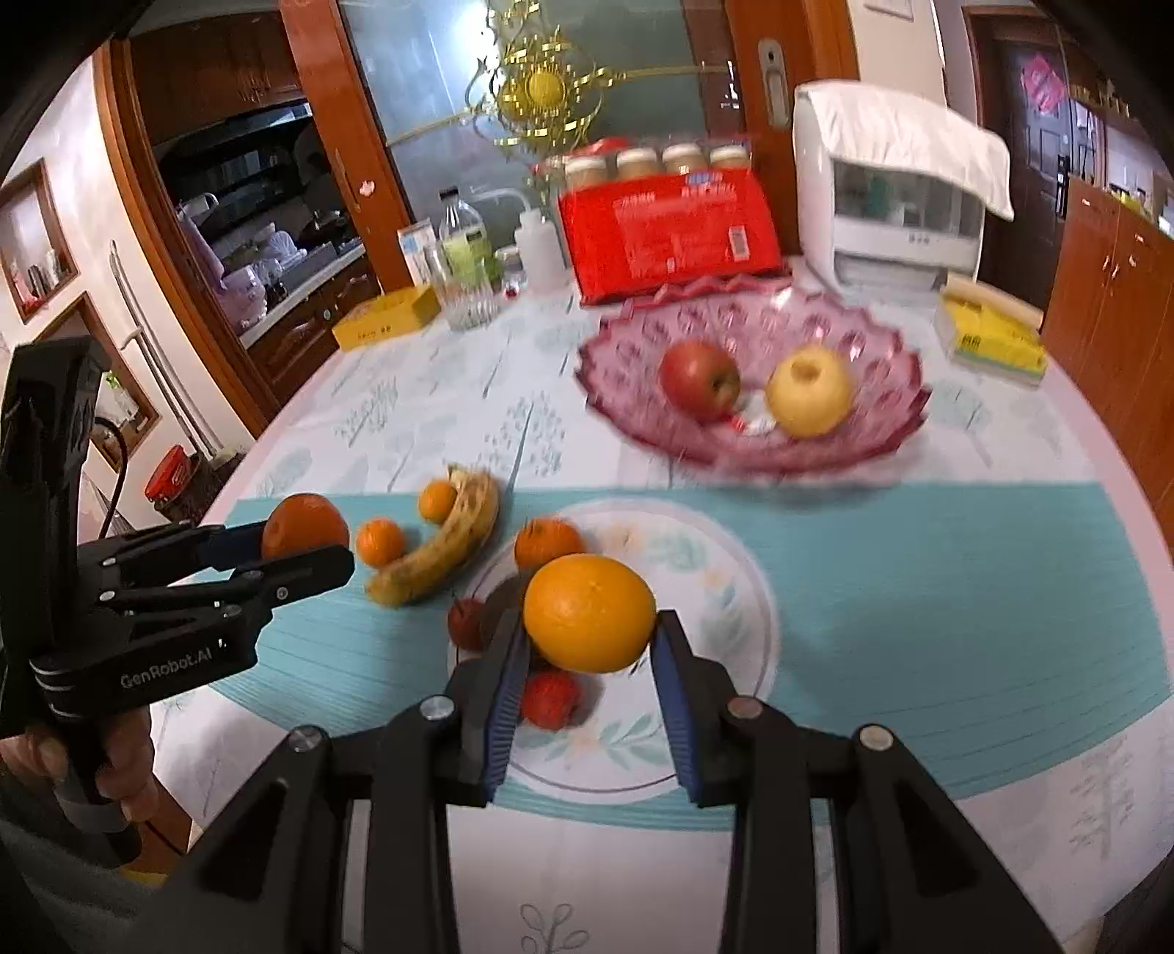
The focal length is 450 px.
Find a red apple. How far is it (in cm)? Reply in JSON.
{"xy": [698, 380], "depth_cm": 32.4}
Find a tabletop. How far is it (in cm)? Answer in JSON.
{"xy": [954, 557], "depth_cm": 23.4}
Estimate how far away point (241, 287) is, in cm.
105.3
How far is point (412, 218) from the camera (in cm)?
66.4
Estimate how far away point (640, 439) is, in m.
0.265
